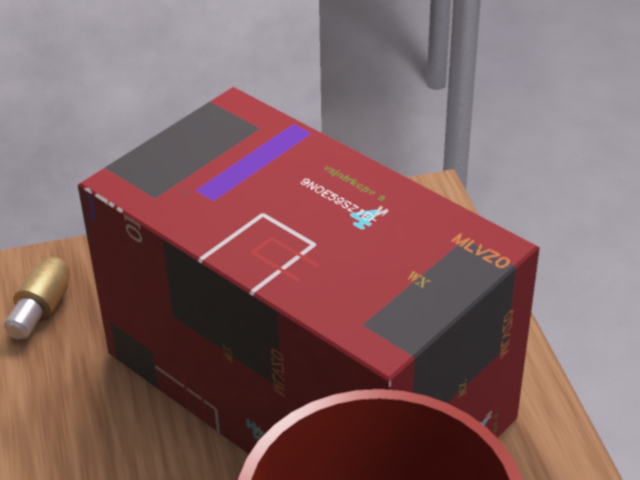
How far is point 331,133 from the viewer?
1760mm

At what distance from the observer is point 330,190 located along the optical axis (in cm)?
40.6

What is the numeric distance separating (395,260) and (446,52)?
144.9 cm

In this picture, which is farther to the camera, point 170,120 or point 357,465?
point 170,120

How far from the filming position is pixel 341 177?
1.347 ft

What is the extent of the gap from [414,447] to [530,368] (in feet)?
0.411

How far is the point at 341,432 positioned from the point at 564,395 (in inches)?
5.29

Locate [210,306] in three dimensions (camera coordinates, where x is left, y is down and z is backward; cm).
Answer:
(3.3, 2.0, -39.3)

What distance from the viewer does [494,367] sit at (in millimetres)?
401

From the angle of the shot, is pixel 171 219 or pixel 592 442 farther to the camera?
pixel 592 442

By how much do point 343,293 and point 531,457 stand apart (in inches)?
3.98

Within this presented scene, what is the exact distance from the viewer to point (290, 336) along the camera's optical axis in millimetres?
370

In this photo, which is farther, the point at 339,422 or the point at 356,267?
the point at 356,267

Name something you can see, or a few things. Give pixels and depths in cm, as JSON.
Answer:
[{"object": "plug", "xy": [37, 297], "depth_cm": 46.8}]

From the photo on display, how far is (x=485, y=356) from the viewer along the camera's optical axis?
39.1 centimetres

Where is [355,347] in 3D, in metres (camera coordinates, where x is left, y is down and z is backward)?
(-0.010, 0.030, -0.355)

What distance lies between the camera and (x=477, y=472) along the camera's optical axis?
33.0cm

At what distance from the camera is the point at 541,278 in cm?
154.0
